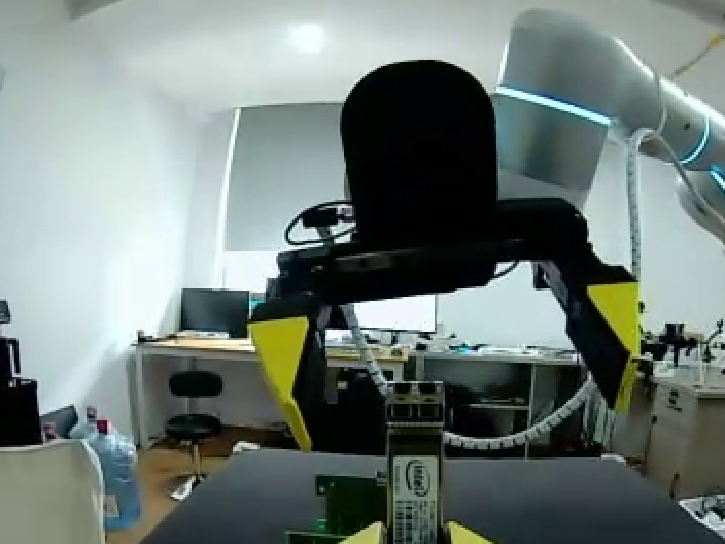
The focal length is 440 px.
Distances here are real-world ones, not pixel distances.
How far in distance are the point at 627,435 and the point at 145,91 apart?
3.790 meters

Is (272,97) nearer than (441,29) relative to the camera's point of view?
No

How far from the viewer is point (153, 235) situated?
286.4 cm

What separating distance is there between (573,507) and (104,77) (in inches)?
117.80

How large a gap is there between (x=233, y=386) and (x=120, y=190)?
1628mm

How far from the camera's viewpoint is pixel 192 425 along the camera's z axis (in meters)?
2.006

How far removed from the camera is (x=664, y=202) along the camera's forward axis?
278.4 centimetres

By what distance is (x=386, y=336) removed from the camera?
9.477 feet

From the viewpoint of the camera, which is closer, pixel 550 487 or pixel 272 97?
pixel 550 487

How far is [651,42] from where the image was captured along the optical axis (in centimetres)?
180.6

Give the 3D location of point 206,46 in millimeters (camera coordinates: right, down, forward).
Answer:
(-1018, -1498, 2415)

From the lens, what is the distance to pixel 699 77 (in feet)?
6.239

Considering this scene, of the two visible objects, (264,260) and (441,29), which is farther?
(264,260)

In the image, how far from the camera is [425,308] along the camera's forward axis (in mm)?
2875

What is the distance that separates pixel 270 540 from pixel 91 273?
7.858 ft

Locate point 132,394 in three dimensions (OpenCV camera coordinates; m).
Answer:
(-1.564, 0.731, 2.538)

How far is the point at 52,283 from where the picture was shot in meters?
1.892

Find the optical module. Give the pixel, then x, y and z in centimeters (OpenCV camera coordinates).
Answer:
[412, 448], at (1.3, 4.5, 10.5)
